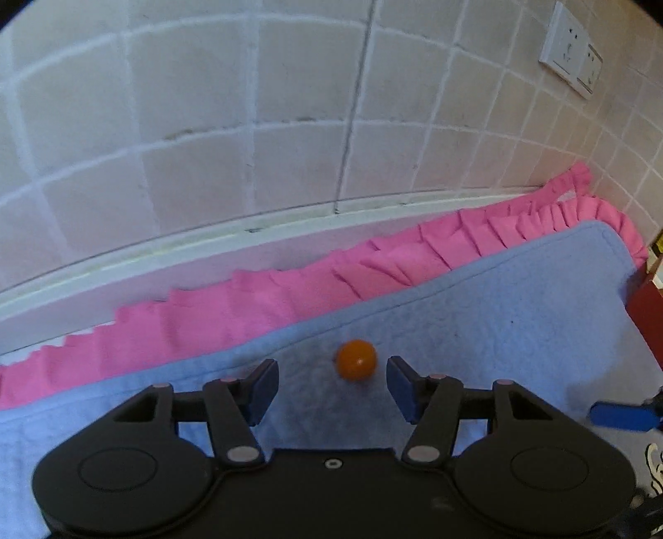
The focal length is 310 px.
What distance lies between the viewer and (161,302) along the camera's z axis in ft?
0.68

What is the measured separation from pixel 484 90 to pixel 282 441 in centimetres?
34.0

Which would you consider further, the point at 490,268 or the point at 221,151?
the point at 490,268

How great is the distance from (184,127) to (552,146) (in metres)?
0.46

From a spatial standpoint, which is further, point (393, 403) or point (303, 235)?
point (303, 235)

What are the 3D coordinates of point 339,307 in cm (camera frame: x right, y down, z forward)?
(0.7, 1.3, 23.2)

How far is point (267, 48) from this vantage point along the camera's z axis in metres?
0.15

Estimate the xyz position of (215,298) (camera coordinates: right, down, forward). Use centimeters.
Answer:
(-8.6, 0.7, 22.0)

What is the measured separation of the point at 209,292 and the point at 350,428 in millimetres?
142

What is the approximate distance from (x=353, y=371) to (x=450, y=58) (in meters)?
0.26

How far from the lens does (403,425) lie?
0.18 m

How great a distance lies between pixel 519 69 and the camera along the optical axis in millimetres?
213

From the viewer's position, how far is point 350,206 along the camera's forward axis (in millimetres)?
285

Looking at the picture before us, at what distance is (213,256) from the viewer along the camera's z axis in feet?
0.78

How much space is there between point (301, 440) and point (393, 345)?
0.09 meters

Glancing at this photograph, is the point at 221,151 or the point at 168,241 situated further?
the point at 168,241

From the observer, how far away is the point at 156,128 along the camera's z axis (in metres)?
0.16

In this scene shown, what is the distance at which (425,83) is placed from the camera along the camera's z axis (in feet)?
0.68

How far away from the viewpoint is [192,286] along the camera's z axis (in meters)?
0.24

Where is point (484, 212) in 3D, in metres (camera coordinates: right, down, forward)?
(0.190, -0.095, 0.339)

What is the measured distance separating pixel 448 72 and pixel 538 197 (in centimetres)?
27.2
